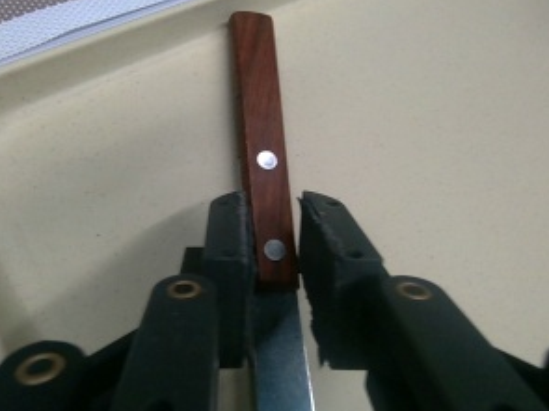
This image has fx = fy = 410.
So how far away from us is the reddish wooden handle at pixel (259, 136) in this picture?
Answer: Roughly 10.6 cm.
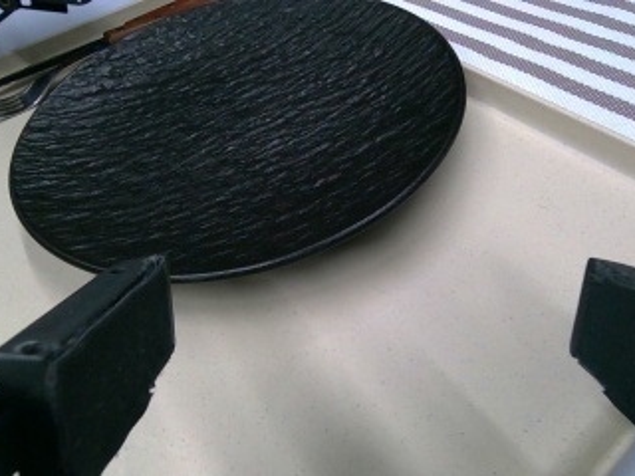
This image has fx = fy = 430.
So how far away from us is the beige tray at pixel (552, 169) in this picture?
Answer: Roughly 17.7 cm.
